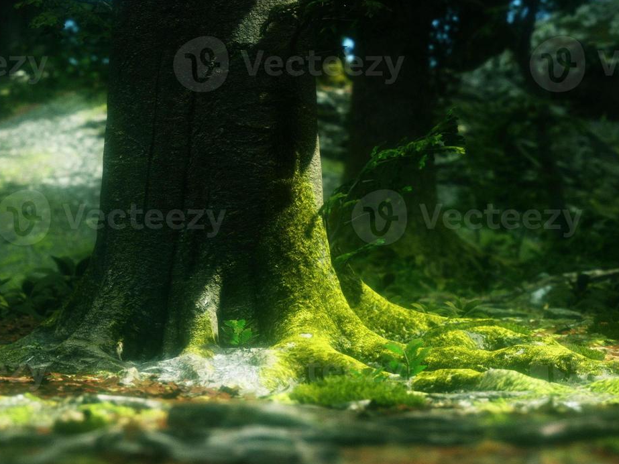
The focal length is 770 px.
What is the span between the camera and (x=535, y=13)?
11.6 meters

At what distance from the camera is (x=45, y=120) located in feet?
50.1

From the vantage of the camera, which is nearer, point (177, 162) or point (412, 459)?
point (412, 459)

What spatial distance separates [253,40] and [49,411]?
3.04 metres

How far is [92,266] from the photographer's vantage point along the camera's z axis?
19.4 ft

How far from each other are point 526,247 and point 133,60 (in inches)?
339

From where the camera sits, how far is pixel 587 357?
224 inches

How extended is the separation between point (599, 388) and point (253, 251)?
8.38 ft

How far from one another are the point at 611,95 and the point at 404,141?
1545cm

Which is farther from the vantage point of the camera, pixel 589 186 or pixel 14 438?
pixel 589 186

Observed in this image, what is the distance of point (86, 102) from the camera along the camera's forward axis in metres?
15.8

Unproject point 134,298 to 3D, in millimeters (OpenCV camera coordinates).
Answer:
(-1258, 482, 5576)

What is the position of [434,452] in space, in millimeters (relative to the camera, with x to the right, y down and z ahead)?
(506, 891, 3065)

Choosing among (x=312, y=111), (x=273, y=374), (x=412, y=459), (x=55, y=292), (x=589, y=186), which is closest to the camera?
(x=412, y=459)

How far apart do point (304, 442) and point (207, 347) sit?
90.9 inches

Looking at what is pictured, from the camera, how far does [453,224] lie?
11.6 meters

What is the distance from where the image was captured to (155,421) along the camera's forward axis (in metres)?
3.63

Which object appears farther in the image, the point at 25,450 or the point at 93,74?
the point at 93,74

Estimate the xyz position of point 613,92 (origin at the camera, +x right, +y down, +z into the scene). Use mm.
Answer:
(7886, -3627, 19635)

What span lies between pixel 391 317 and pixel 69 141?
948cm

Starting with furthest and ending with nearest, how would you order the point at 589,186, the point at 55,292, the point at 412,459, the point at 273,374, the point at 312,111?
the point at 589,186 → the point at 55,292 → the point at 312,111 → the point at 273,374 → the point at 412,459

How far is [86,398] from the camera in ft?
13.8

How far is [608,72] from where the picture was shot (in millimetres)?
16696
